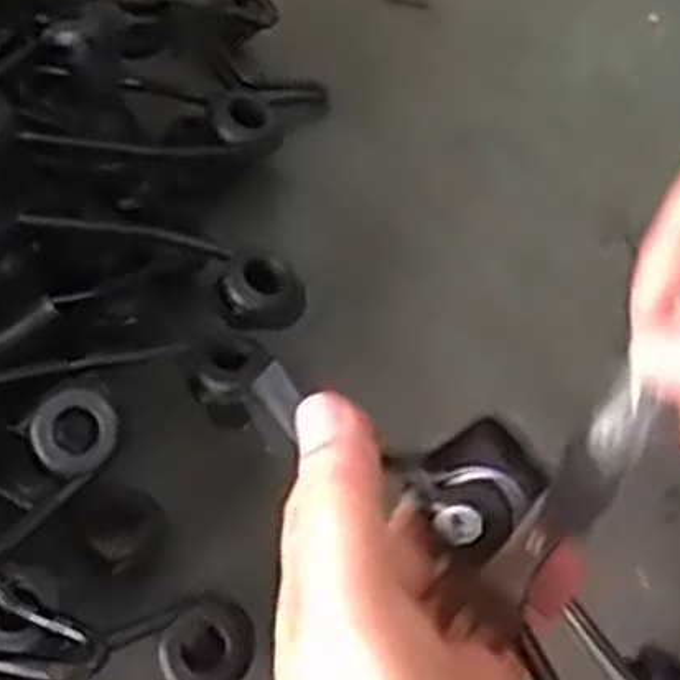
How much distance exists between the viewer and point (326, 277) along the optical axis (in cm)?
55.6

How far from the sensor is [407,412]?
506 millimetres

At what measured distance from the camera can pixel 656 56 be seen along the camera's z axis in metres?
0.628

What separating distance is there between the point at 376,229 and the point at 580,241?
10.1 centimetres

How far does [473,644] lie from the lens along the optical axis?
35.0cm

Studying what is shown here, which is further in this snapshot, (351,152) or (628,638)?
(351,152)

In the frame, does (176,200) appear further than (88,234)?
Yes

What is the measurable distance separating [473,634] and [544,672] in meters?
0.023

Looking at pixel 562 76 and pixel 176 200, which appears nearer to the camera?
pixel 176 200

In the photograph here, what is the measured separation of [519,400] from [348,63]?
0.809 ft

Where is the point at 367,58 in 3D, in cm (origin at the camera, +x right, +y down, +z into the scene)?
(1.6, -15.9, 64.9)

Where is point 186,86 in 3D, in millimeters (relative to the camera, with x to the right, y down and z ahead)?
(-77, -128, 588)

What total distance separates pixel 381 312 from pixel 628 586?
0.169m

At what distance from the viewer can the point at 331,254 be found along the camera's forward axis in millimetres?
566

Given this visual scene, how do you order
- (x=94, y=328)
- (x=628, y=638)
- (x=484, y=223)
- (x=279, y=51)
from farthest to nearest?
(x=279, y=51) → (x=484, y=223) → (x=94, y=328) → (x=628, y=638)

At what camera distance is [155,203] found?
0.550 m

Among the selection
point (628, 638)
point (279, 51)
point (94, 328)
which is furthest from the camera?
point (279, 51)

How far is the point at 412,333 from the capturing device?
0.537 meters

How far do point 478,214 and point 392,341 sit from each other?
0.089 metres

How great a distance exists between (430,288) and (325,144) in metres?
0.113

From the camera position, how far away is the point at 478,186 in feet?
1.928

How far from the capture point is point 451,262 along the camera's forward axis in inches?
22.15

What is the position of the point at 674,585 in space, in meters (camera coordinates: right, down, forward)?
(0.130, 0.095, 0.453)
